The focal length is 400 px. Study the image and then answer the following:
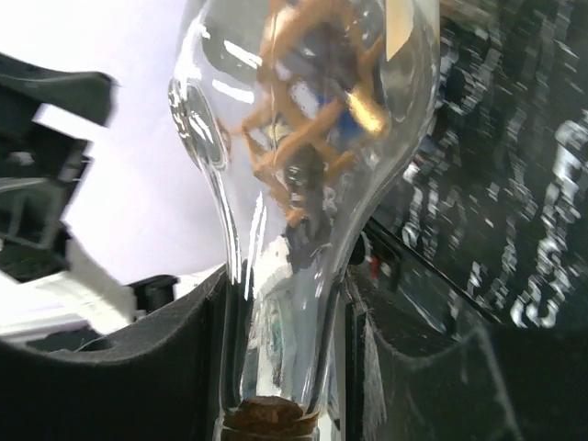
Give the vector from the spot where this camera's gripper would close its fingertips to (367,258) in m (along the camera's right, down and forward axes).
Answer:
(0.130, 0.047, 0.533)

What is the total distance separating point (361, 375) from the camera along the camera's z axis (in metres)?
0.077

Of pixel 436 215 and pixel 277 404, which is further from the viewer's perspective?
pixel 436 215

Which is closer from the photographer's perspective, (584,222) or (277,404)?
(277,404)

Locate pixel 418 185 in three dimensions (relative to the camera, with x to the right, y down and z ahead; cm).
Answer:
(17.0, -4.8, 53.6)

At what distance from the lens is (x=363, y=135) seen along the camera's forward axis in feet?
0.317

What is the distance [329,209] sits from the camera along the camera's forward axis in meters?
0.103

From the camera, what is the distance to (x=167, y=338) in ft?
0.251

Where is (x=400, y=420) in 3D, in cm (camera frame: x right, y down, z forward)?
(1.5, 2.9, 5.6)

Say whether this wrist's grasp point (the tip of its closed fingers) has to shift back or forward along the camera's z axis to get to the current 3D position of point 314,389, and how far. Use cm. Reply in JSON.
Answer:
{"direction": "back", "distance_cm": 4.1}

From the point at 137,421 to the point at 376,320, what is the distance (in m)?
0.051

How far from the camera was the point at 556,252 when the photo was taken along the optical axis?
0.349 meters

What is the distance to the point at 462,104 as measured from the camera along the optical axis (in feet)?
1.447

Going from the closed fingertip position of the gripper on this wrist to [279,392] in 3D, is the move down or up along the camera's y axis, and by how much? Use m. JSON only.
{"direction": "down", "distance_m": 0.027}

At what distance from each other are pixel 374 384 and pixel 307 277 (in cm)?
4.6

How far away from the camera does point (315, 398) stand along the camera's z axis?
0.356 ft

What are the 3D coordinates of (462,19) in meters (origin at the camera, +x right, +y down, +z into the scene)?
(0.185, -0.220, 0.428)

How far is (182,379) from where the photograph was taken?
0.236 feet

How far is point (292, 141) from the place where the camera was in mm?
98

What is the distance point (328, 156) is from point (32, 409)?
7.6 centimetres

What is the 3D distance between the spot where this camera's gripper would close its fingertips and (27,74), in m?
0.315

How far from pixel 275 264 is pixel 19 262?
443 millimetres

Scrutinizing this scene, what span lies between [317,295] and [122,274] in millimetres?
892

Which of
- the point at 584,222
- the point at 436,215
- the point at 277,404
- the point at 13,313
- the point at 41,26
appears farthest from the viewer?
the point at 13,313

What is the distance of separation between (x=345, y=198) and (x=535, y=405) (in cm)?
7.6

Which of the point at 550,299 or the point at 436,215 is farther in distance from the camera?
the point at 436,215

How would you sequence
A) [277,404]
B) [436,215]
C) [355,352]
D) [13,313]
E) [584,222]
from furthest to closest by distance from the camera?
[13,313], [436,215], [584,222], [277,404], [355,352]
